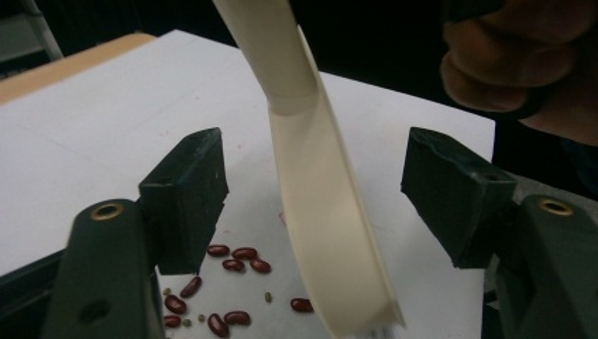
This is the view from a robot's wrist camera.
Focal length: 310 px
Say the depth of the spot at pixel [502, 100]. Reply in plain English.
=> In camera coordinates, the spot at pixel [502, 100] has a depth of 116 millimetres.
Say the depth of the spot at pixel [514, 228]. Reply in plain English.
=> In camera coordinates, the spot at pixel [514, 228] has a depth of 73 millimetres.
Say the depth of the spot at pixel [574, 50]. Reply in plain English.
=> In camera coordinates, the spot at pixel [574, 50] has a depth of 103 millimetres.
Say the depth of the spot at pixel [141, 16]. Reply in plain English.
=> In camera coordinates, the spot at pixel [141, 16] has a depth of 1210 millimetres.
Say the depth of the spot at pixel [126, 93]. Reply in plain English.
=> In camera coordinates, the spot at pixel [126, 93] has a depth of 367 millimetres.
